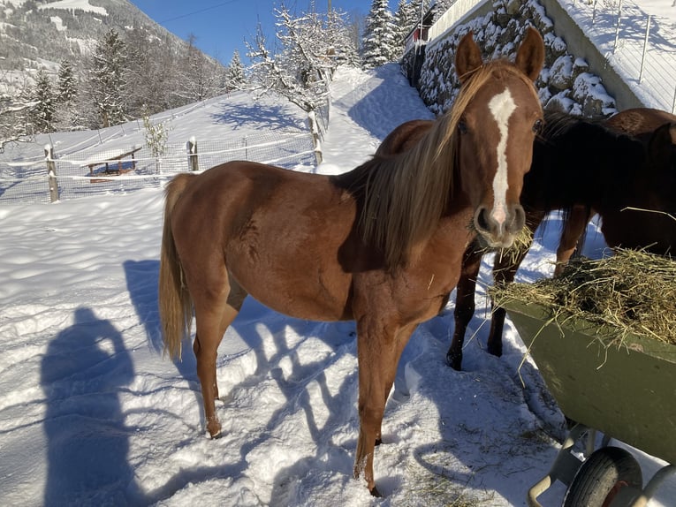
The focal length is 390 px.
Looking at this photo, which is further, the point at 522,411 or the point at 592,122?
the point at 592,122

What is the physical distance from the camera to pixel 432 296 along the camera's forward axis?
1912 mm

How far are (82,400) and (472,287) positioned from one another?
302 cm

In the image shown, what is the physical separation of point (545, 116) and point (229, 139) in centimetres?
1764

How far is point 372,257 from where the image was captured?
1.98m

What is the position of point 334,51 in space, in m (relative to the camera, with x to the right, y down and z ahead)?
(-0.22, -12.31, 23.50)

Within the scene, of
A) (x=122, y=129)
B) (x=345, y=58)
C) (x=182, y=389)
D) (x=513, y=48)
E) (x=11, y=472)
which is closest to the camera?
(x=11, y=472)

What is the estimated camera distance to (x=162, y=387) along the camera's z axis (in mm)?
2949

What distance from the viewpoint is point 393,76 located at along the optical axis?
78.3ft

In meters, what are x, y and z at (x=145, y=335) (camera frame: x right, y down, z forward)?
(-1.92, 0.82, 3.84)

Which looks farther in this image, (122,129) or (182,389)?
(122,129)

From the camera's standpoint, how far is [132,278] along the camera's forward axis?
17.2ft

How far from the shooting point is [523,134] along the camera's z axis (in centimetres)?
139

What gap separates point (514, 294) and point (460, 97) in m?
0.78

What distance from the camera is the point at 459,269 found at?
1.95 meters

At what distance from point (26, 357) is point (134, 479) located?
6.68 ft

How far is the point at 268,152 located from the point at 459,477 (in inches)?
574

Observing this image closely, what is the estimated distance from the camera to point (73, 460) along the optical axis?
213 centimetres

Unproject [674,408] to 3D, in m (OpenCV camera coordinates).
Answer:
(1.07, 0.49, 1.23)

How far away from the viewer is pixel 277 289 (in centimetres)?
228

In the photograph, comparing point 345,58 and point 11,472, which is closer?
point 11,472

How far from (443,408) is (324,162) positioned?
8.16 m

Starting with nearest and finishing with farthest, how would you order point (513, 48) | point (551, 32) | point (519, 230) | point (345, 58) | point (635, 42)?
point (519, 230) → point (635, 42) → point (551, 32) → point (513, 48) → point (345, 58)
